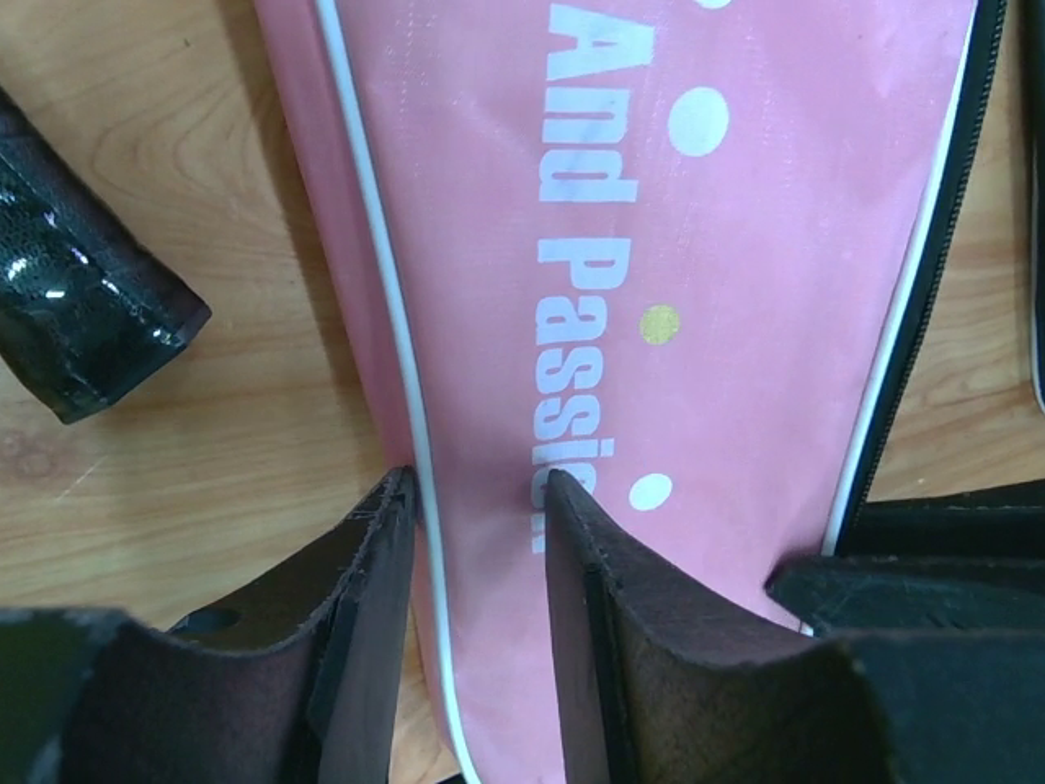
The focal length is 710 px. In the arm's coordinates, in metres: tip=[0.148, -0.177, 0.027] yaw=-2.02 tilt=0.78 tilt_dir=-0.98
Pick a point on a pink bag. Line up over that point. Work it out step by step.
Pink bag: pixel (634, 183)
Spot straight below the gripper: (479, 481)
Offset right in the image ≈ 0.024 m
Offset up in the image ≈ 0.060 m
Image right, in the arm's axes = (cos(yaw), sin(yaw)) = (cos(-2.02), sin(-2.02)) = (-0.434, -0.901)
Image up, in the arm's axes = (-sin(yaw), cos(yaw)) = (0.901, -0.434)
Move = offset right × image right + offset up × image up = 0.024 × (-0.434, -0.901) + 0.060 × (0.901, -0.434) = (0.044, -0.048) m
Target = tip + move = (0.148, -0.177) + (0.044, -0.048) = (0.192, -0.225) m
Length of the move = √(0.044² + (-0.048)²) = 0.065 m
Lined up before moving (within 0.02 m)? 0.065 ≥ 0.02, so no
